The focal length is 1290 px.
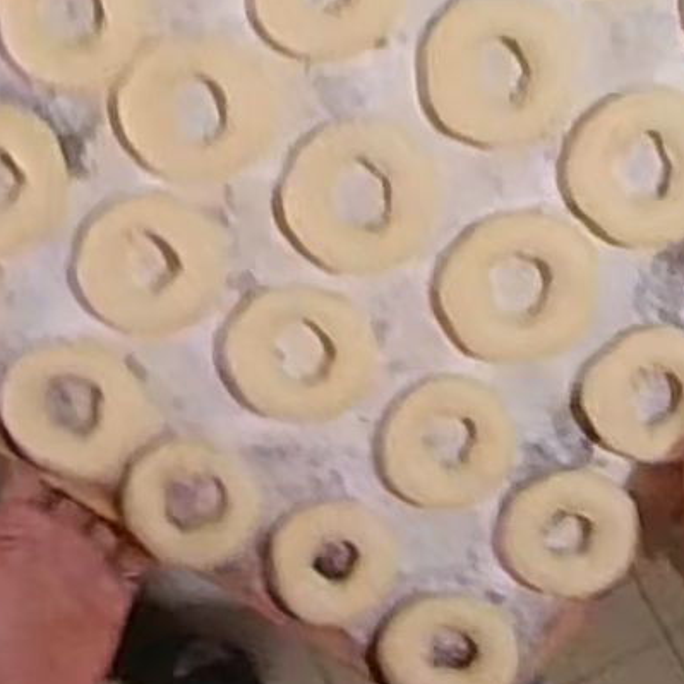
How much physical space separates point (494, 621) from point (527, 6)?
30.1cm

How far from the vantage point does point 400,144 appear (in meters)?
0.589

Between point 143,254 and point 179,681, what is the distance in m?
0.935

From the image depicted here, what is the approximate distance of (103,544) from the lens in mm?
659

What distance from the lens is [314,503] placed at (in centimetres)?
63.5

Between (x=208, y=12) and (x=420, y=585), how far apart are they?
0.966 ft

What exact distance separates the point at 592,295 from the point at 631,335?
29 mm

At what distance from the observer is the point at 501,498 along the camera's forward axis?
0.640m

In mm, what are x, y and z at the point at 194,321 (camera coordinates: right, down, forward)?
(-70, -10, 612)

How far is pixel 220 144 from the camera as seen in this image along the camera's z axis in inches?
23.19

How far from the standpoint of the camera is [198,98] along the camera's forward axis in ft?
1.913

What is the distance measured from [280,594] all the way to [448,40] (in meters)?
0.281

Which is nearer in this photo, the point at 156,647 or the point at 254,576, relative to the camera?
the point at 254,576

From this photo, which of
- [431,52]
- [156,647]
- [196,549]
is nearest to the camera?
[431,52]

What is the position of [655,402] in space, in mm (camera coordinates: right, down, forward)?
(149, 29, 618)

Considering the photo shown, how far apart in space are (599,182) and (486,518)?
0.173m

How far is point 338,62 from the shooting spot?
0.580 meters

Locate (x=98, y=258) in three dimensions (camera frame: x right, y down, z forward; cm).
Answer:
(-11.4, -3.9, 60.0)

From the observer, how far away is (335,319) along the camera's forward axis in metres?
0.610

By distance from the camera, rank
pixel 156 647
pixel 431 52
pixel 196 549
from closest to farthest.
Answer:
pixel 431 52 → pixel 196 549 → pixel 156 647

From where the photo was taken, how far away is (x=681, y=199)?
1.953 feet

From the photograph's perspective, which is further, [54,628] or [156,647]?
[156,647]

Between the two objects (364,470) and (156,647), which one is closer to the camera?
(364,470)
